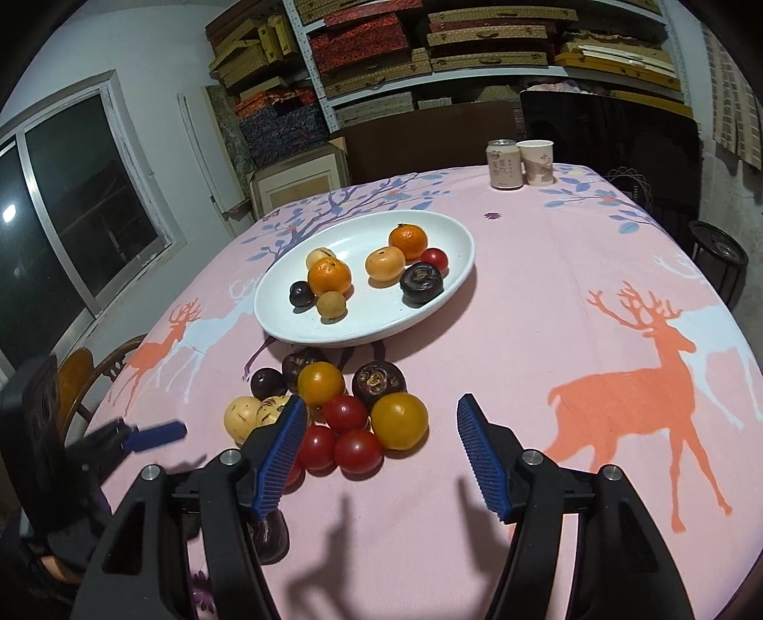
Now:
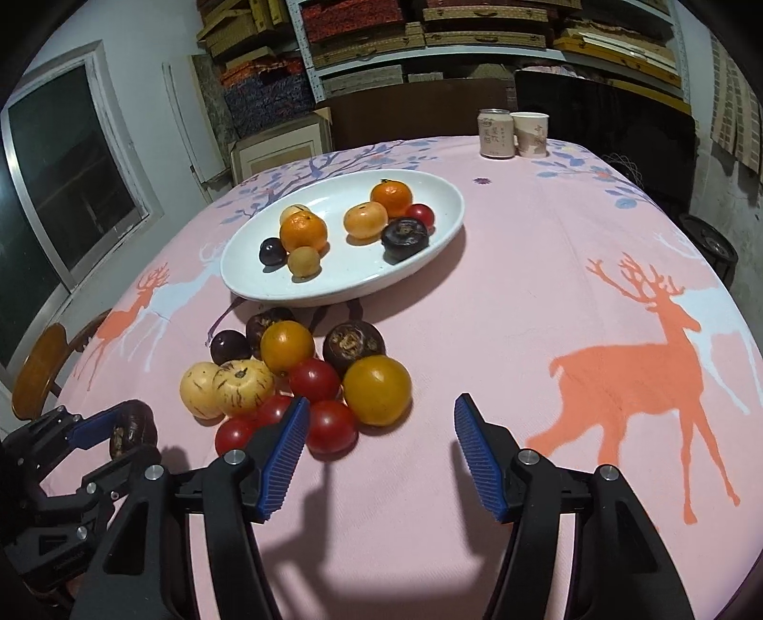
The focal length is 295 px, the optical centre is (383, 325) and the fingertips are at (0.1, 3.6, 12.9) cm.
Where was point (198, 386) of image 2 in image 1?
[242, 417]
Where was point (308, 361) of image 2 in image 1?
[340, 397]
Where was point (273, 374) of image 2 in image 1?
[310, 408]
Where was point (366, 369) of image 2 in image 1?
[390, 403]
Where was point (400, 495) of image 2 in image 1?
[417, 510]
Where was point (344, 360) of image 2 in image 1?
[371, 396]
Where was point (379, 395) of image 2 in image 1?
[400, 425]
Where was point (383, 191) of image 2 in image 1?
[400, 235]
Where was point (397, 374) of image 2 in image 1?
[415, 406]
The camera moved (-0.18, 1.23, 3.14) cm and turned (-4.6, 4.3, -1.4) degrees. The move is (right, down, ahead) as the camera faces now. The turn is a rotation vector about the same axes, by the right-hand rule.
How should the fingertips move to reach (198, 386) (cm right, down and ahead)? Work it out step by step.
Match in image 1: (242, 417)
Lens distortion: too large to triangulate
Estimated depth ≈ 16.7 cm
Right of the camera ≈ -12.5 cm
Down from the camera ≈ 4.1 cm
From the fingertips = (right, down, depth) − fingertips = (-12.5, 4.1, 16.7) − (0.1, 3.6, 12.9) = (-12.6, 0.5, 3.8) cm
Is that point where the fingertips would close? no
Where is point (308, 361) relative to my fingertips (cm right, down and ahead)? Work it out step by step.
Match in image 1: (340, 397)
Lens distortion: too large to triangulate
Estimated depth ≈ 17.0 cm
Right of the camera = (x − centre x) × depth / focal length = (308 − 383) × 17.0 / 295 = -4.3 cm
Down from the camera = (y − centre y) × depth / focal length = (361 − 325) × 17.0 / 295 = 2.1 cm
From the fingertips = (right, down, depth) − fingertips = (-4.3, 2.1, 17.0) − (0.1, 3.6, 12.9) = (-4.4, -1.5, 4.1) cm
Is that point where the fingertips would close? no
